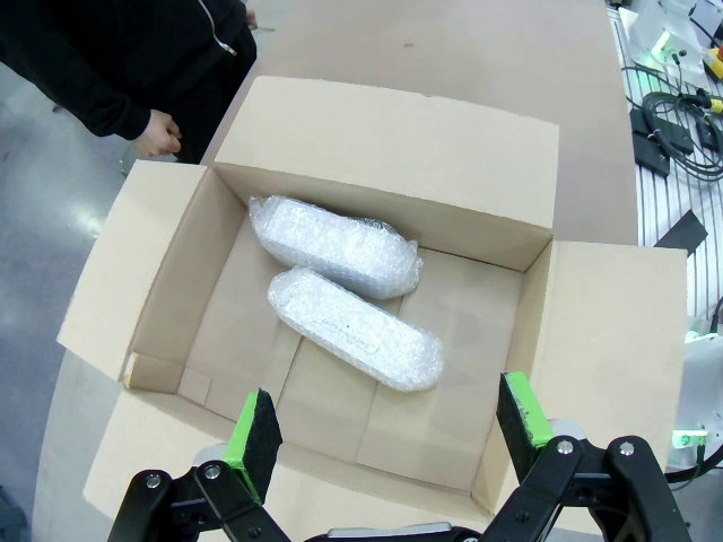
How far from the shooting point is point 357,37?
0.585 metres

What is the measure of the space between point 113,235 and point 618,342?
0.504 metres

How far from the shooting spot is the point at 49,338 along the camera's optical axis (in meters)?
1.470

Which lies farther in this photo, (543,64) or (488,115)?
(543,64)

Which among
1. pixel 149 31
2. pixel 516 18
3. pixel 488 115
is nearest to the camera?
pixel 488 115

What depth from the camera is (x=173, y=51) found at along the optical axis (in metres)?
0.567

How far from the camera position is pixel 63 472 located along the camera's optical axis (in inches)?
49.43

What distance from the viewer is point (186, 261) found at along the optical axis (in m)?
0.405

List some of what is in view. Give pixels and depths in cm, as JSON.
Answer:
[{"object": "cardboard box", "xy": [384, 136], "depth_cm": 38.1}]

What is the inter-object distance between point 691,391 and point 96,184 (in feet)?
7.575

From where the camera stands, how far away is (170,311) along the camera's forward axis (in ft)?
1.298

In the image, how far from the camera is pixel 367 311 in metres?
0.360

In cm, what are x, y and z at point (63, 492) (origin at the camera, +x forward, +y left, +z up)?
(122.3, 126.5, -92.2)

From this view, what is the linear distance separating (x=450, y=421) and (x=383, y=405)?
0.070 metres

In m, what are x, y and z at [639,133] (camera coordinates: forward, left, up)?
(0.628, -0.541, 0.276)

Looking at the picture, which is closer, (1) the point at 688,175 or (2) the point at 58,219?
(1) the point at 688,175

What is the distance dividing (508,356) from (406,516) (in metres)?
0.198

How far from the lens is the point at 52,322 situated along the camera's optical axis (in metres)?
1.494
